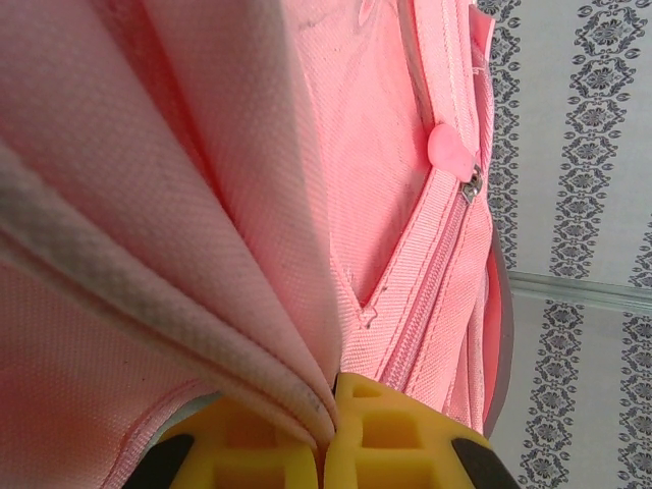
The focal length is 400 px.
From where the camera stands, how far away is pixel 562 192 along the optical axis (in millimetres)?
677

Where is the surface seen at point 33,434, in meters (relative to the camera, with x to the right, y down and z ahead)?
(-0.051, 0.033, 0.070)

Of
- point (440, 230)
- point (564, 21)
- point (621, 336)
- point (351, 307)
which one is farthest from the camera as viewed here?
point (621, 336)

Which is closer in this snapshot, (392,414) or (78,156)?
(78,156)

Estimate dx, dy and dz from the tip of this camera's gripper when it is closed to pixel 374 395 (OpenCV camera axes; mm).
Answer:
(10, -5, -15)

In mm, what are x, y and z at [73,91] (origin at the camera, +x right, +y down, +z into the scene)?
(-30, -19, 48)

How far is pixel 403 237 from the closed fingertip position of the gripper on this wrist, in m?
0.05

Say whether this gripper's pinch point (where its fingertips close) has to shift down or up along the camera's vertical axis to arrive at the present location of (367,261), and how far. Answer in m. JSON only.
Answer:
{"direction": "up", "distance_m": 0.031}

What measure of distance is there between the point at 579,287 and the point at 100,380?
944 millimetres

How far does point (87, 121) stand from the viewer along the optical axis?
0.05m

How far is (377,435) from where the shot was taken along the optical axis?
0.07 metres

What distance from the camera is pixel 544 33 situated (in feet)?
1.66

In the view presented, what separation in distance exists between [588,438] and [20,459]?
83.0cm

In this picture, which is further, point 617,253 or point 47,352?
point 617,253

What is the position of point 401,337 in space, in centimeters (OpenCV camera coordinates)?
(2.4, 2.6, 11.5)

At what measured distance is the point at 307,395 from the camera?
0.216ft

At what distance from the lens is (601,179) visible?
2.065ft

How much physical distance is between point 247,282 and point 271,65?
0.03m

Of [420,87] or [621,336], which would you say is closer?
[420,87]

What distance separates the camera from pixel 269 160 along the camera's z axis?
0.208 feet

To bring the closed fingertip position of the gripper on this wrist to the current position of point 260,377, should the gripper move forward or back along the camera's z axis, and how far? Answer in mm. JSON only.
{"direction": "back", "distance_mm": 33}

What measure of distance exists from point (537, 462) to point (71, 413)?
0.80 metres

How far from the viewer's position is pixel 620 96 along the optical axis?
20.74 inches

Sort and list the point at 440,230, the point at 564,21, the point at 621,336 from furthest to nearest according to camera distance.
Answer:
the point at 621,336
the point at 564,21
the point at 440,230

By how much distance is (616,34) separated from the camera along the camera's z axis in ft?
1.57

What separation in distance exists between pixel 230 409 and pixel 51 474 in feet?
0.11
